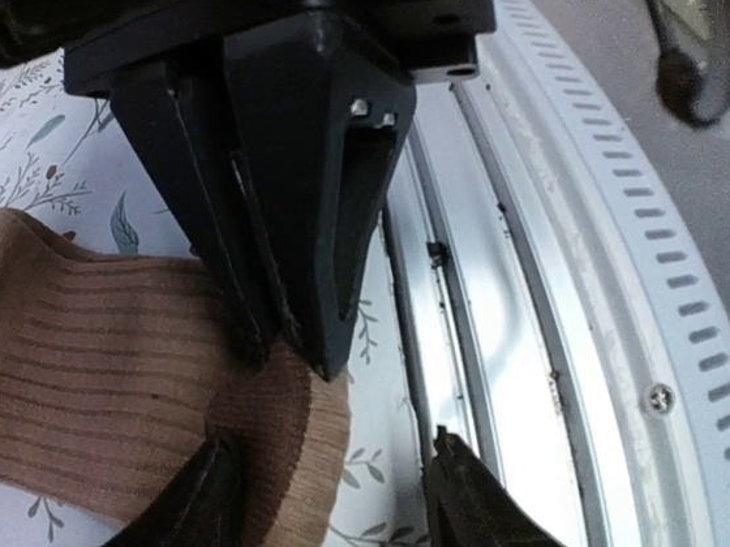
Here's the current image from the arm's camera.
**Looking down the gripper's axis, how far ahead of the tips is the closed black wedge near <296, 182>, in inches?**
~0.4 inches

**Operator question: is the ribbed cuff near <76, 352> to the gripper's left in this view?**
yes

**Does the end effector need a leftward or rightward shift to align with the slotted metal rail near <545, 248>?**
right

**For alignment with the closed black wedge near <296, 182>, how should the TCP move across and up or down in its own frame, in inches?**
0.3 inches left, 2.4 inches up

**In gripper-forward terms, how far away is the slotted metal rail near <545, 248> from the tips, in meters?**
~0.064 meters

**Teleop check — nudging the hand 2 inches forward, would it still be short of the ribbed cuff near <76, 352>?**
no

